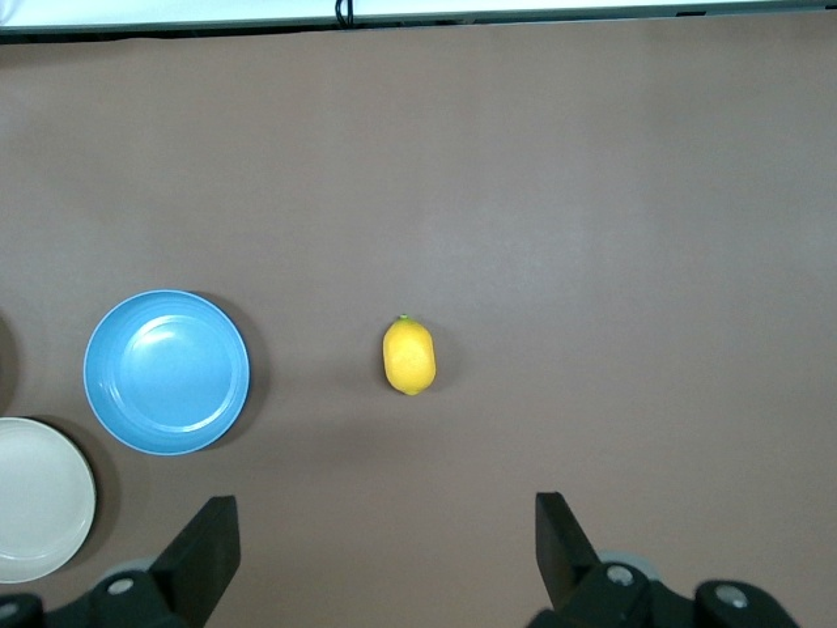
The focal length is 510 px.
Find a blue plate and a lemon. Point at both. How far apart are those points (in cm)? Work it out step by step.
Blue plate: at (166, 366), depth ≈ 61.4 cm
Lemon: at (408, 343), depth ≈ 56.6 cm
Offset across the image ≈ 29.8 cm
Depth offset = 61.4 − 56.6 = 4.8 cm
Straight-line distance = √(offset across the image² + depth offset²) = √(29.8² + 4.8²) = 30.2 cm
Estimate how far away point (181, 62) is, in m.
0.619
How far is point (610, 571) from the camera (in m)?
0.106
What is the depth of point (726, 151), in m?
0.622
